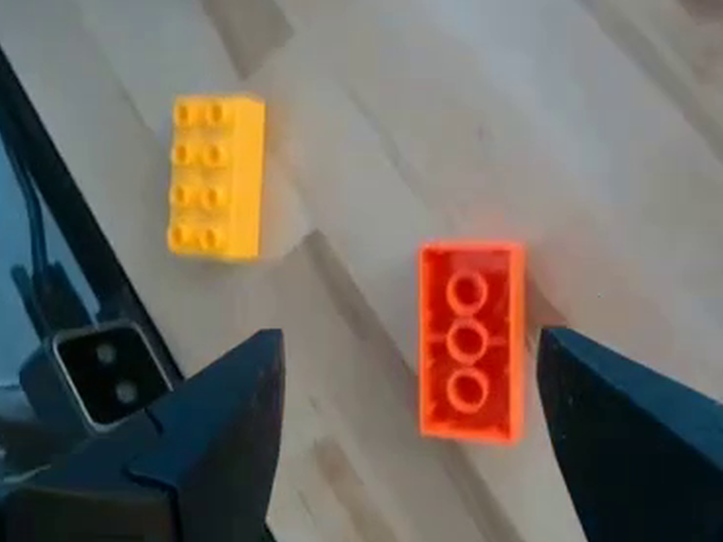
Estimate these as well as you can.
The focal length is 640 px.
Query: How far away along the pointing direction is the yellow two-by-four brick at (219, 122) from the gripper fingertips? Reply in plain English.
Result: The yellow two-by-four brick: 0.145 m.
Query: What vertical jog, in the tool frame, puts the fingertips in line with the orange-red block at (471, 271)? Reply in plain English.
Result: The gripper should go 0.024 m down.
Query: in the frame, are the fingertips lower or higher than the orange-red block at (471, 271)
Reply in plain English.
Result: In the frame, the fingertips appear lower than the orange-red block at (471, 271).
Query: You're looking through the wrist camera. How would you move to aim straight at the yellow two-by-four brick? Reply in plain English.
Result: Go 0.064 m left and 0.014 m up.
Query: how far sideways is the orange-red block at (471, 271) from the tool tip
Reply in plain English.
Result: 0.025 m right, more or less.
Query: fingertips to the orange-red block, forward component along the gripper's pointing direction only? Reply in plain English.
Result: Something like 0.092 m.
